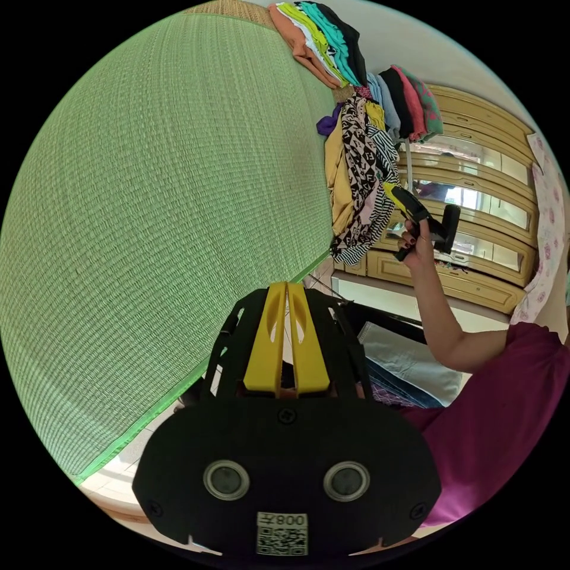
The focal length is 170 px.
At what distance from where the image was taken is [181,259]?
15.9cm

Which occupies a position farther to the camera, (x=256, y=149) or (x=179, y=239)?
(x=256, y=149)

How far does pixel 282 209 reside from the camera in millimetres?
260

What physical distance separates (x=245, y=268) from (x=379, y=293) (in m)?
1.482

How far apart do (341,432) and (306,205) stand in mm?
340

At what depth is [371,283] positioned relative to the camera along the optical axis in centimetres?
144.1

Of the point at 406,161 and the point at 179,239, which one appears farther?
the point at 406,161

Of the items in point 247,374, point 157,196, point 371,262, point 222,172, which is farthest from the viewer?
point 371,262

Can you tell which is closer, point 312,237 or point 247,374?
point 247,374

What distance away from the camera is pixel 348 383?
0.199 ft

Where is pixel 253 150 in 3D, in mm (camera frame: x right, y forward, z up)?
(-50, 186, 199)

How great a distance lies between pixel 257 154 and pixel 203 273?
187 mm

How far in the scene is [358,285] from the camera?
1.522m

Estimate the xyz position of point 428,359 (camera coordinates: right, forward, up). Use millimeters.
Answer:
(671, 576, -331)

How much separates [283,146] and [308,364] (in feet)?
1.045

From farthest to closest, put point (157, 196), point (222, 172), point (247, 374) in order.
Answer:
point (222, 172) > point (157, 196) > point (247, 374)

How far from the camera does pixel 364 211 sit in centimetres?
40.0

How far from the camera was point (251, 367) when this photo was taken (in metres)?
0.068

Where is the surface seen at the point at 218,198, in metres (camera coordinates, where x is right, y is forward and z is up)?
(-0.083, 0.173, 0.110)

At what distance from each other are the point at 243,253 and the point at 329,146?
0.333 m

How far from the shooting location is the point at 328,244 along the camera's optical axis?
395mm

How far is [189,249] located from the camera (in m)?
0.163
